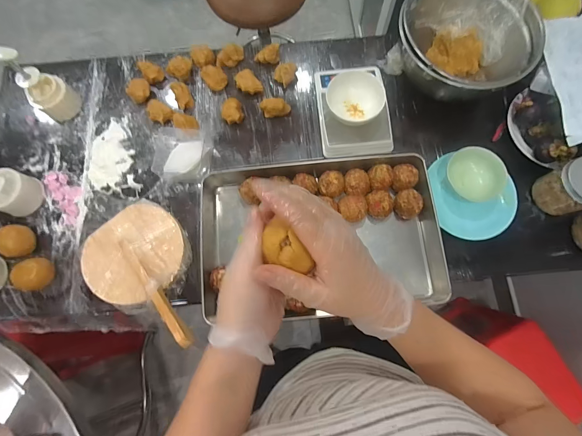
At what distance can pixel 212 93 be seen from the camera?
2.393ft

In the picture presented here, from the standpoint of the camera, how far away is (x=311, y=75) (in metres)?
0.733

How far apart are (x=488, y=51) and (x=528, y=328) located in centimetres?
74.2

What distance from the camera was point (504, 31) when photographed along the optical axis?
61.9 centimetres

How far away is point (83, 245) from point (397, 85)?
75.1 centimetres

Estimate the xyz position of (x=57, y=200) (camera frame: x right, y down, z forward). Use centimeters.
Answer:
(-48.9, -3.8, 68.4)

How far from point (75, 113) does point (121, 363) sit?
111.9cm

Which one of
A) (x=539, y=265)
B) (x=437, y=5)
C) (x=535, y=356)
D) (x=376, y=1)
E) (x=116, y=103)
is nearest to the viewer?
(x=437, y=5)

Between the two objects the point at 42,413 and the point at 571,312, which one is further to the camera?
the point at 571,312

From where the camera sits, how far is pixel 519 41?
605 mm

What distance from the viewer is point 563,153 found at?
568 millimetres

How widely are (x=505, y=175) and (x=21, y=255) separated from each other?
966mm

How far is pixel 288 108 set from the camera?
0.694 meters

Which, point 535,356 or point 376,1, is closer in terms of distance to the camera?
point 535,356

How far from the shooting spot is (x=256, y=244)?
27.4 centimetres

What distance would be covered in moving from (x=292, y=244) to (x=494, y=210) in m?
0.531

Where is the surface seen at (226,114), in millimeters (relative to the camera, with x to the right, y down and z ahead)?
(-140, -228, 691)

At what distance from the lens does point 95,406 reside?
1.313 meters

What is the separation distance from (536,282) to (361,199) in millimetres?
790

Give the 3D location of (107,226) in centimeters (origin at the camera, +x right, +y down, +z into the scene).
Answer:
(-36.2, 1.6, 63.9)

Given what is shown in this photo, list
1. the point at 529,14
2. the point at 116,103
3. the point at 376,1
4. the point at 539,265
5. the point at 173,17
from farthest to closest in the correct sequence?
the point at 173,17 > the point at 376,1 > the point at 539,265 > the point at 116,103 > the point at 529,14

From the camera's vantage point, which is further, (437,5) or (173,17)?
(173,17)

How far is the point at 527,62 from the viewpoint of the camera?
586mm
